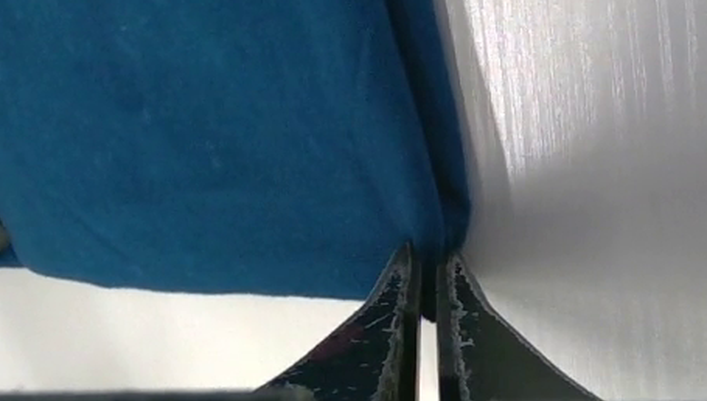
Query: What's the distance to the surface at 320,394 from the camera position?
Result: 7.6 cm
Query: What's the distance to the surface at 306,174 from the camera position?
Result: 16.0 cm
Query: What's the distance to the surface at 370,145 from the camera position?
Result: 14.5 cm
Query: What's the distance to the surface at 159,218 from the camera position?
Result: 20.6 cm
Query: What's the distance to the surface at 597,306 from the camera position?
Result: 13.2 cm
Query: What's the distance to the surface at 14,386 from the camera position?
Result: 37.4 cm
